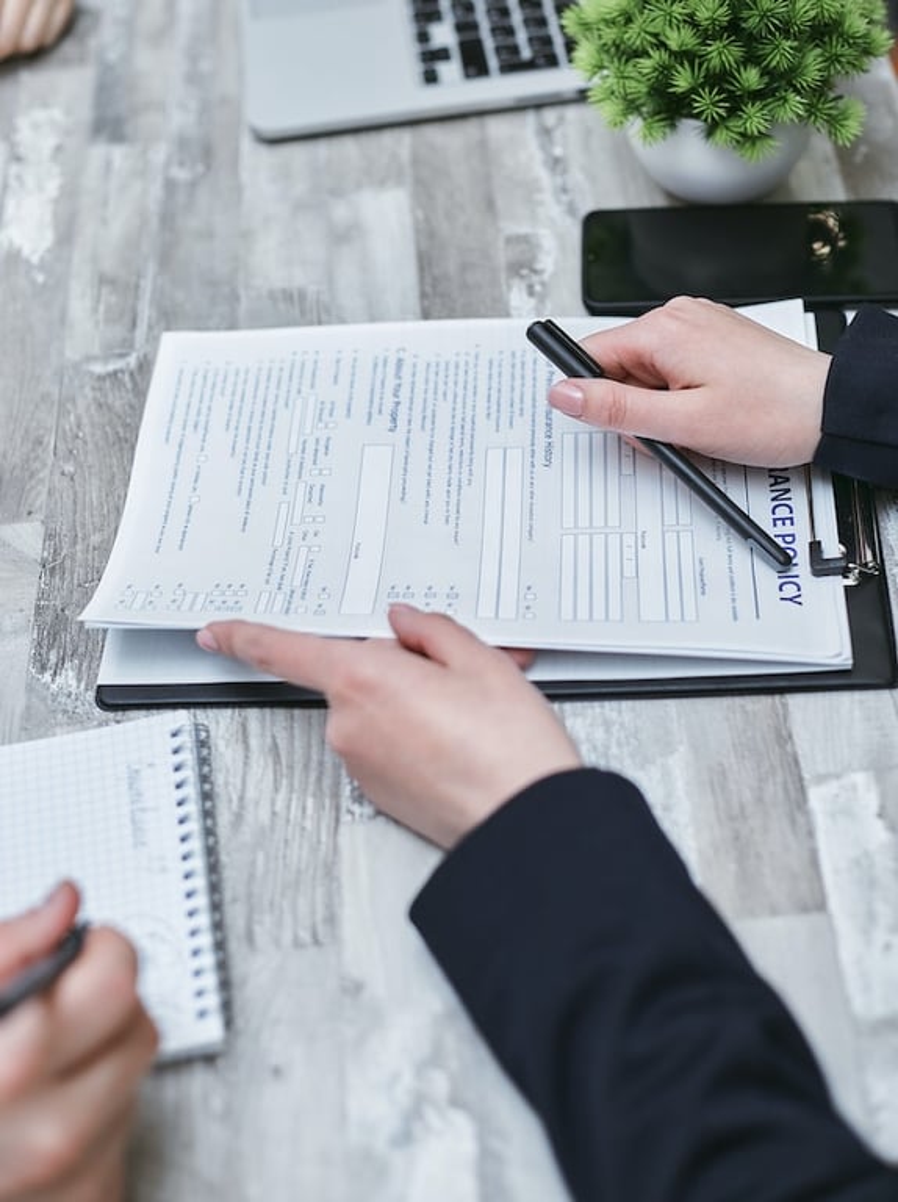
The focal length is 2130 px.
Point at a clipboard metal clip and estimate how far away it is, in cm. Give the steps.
Pixel: (858, 534)
Opposite edges: (844, 478), (850, 584)
Apparent size = √((850 - 844)² + (584 - 478)²) = 106 px
Physical size ≈ 4.2 cm
Distance = focal length · physical size / apparent size = 2130 · 4.2 / 106 = 84.4 cm
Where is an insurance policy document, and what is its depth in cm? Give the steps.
Pixel: (445, 506)
Opposite edges: (138, 456), (839, 581)
Apparent size = √((839 - 138)² + (581 - 456)²) = 712 px
Physical size ≈ 28.8 cm
Distance = focal length · physical size / apparent size = 2130 · 28.8 / 712 = 86.2 cm
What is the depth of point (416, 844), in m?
0.786
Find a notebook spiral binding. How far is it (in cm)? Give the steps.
Pixel: (190, 852)
Opposite edges: (190, 723), (224, 1024)
Apparent size = √((224 - 190)² + (1024 - 723)²) = 303 px
Physical size ≈ 11.1 cm
Distance = focal length · physical size / apparent size = 2130 · 11.1 / 303 = 78.0 cm
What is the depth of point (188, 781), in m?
0.795
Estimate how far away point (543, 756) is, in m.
0.760
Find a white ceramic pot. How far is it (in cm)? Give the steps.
Pixel: (717, 165)
Opposite edges: (640, 161), (795, 163)
Apparent size = √((795 - 640)² + (163 - 161)²) = 155 px
Physical size ≈ 7.1 cm
Distance = focal length · physical size / apparent size = 2130 · 7.1 / 155 = 97.6 cm
